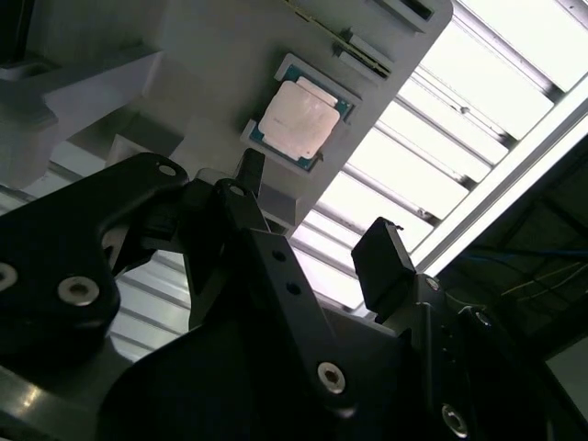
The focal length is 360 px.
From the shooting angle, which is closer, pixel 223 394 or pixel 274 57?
pixel 223 394

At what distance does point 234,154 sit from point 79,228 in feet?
0.64

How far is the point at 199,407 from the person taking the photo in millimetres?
58

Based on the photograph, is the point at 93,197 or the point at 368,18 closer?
the point at 93,197

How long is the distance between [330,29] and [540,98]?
0.15m

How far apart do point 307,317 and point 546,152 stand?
274 mm

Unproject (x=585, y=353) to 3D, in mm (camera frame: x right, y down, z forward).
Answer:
(872, 401, 1071)

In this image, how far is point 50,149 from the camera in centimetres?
12.9

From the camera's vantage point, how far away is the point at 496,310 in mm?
1415

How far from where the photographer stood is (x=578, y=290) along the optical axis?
139.5 centimetres

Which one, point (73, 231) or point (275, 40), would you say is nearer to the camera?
point (73, 231)

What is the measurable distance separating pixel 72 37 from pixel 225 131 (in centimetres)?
10.9

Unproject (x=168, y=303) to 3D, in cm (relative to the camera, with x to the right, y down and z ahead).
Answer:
(-11.9, 8.2, 34.8)

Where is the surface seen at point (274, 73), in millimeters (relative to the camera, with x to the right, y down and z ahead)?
(-12, -93, 233)

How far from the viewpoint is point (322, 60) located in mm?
228

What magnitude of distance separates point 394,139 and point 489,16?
9.2 cm

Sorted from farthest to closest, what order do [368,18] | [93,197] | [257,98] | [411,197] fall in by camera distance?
[411,197] → [257,98] → [368,18] → [93,197]

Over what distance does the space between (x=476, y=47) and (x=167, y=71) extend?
199 mm

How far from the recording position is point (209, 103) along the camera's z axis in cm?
24.3

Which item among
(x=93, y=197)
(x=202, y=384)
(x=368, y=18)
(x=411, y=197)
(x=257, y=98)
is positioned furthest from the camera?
(x=411, y=197)

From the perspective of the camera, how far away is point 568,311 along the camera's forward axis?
142.2 cm

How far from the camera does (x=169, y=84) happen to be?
23.7 cm

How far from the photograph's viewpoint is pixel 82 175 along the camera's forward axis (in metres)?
0.28
